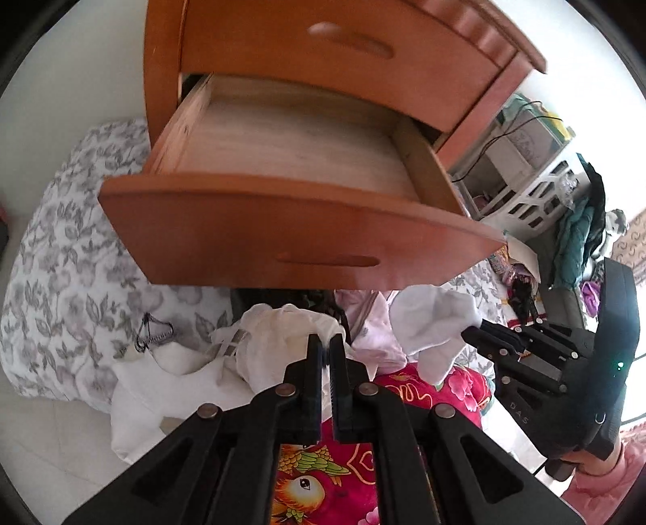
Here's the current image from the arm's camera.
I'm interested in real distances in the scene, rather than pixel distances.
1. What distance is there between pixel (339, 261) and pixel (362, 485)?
My estimate is 21.0 cm.
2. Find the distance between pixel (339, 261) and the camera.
Close to 23.0 cm.
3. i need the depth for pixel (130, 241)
Somewhere near 14.9 cm.
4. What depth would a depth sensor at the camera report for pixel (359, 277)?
The camera is 27.0 cm from pixel (359, 277).
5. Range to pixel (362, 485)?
About 15.8 cm from the camera.
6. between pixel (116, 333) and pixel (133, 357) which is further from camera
Farther: pixel (116, 333)
